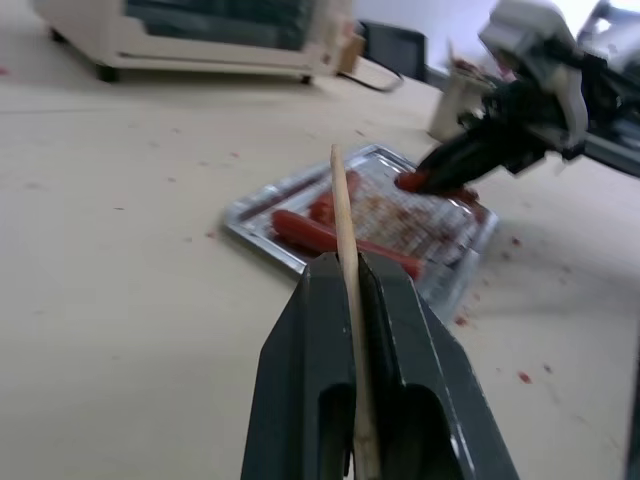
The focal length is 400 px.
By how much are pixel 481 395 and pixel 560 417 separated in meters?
0.160

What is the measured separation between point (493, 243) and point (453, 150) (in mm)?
82

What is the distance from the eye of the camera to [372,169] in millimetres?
359

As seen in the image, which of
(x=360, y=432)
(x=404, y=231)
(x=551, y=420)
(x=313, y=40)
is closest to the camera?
(x=360, y=432)

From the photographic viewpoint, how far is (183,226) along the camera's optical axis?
0.224 m

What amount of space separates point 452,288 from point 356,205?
0.095 meters

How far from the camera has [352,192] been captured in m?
0.303

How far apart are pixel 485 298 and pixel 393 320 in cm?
20.6

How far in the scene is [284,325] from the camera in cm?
7.1

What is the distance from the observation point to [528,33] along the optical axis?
9.20 inches

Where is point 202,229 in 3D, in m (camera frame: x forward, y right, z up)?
(0.227, -0.065, 0.008)

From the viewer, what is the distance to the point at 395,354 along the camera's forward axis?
61 mm

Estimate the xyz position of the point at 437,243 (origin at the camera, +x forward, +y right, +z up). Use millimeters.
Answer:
(285, 88, 0)

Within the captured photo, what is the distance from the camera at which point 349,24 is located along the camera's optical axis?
51.6cm

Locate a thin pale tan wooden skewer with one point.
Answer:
(346, 224)

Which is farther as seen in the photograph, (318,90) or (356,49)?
(356,49)

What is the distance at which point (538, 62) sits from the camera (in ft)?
0.799
